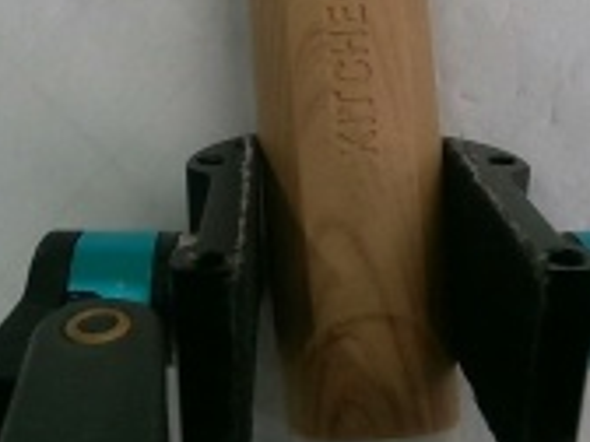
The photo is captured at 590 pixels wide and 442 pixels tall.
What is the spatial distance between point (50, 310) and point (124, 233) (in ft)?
0.037

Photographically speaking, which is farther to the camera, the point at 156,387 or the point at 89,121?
the point at 89,121

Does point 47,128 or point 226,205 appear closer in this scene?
point 226,205

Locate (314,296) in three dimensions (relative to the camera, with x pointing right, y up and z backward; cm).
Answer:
(0.2, -0.8, -8.7)

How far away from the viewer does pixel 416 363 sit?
3.41 inches

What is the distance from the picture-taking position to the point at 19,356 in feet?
0.236

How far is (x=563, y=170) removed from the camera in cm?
10.8

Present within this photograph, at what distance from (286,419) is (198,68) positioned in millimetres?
50

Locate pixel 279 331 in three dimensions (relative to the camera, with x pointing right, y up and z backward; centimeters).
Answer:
(-0.2, -1.3, -9.1)

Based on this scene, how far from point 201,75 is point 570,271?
6.2 cm

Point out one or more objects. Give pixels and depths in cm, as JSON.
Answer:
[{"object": "wooden handle", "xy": [345, 71], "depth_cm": 8.7}]

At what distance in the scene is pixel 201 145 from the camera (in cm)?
10.8

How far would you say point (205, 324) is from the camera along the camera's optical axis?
0.069 metres

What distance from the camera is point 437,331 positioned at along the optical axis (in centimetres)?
8.8

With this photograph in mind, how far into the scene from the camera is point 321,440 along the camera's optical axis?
0.087 meters

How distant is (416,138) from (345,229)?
0.043 ft

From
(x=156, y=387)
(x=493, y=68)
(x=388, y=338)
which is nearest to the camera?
(x=156, y=387)

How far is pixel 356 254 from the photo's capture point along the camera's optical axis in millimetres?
86
